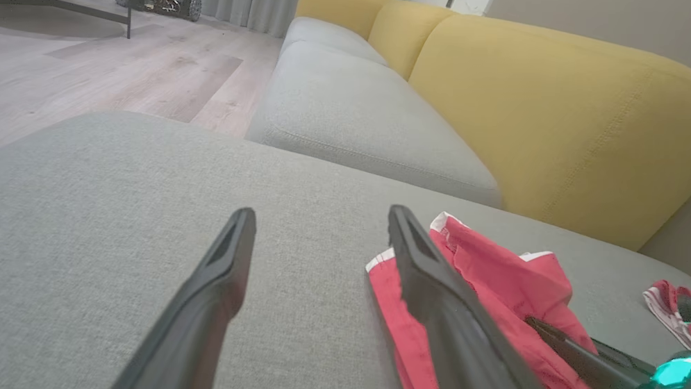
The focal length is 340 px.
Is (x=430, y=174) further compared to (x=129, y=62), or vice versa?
(x=129, y=62)

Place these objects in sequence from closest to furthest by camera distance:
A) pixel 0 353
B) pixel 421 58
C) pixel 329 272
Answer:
pixel 0 353
pixel 329 272
pixel 421 58

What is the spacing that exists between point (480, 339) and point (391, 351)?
0.200 meters

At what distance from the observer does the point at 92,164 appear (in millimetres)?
313

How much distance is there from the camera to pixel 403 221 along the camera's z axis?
0.318 ft

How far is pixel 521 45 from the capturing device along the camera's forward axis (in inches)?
36.82

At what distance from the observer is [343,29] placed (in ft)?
8.013

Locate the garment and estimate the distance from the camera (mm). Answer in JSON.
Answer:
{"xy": [500, 285], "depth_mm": 295}

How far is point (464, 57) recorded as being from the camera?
1.185m

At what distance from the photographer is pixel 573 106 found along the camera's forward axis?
0.704 meters

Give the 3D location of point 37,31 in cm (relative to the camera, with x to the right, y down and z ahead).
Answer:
(-152.8, -81.3, 150.4)

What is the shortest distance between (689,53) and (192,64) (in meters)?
2.016

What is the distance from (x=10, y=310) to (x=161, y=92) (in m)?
1.438

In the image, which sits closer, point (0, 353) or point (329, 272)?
point (0, 353)

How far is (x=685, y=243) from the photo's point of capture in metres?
0.733

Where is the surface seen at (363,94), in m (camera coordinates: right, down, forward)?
(0.048, -0.269, 0.914)

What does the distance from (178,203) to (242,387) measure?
0.575 ft

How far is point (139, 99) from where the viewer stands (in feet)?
4.164
